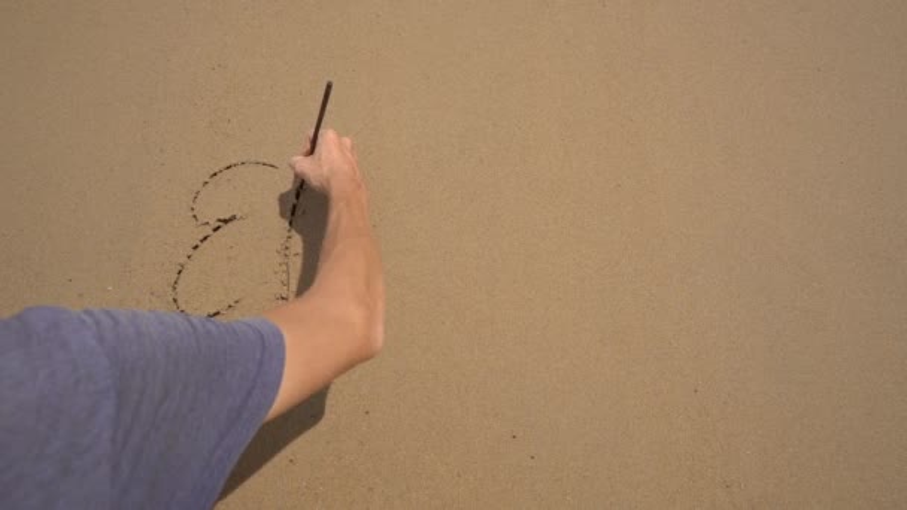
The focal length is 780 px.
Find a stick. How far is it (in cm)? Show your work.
Location: (312, 148)
Edge pixels: (287, 233), (330, 81)
Apparent size = √((330 − 287)² + (233 − 81)²) = 158 px
Actual size ≈ 25.0 cm
Distance = focal length × actual size / apparent size = 780 × 25.0 / 158 = 123.4 cm
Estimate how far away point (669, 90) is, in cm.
145.2
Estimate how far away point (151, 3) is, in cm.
142.7
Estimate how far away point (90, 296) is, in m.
1.223
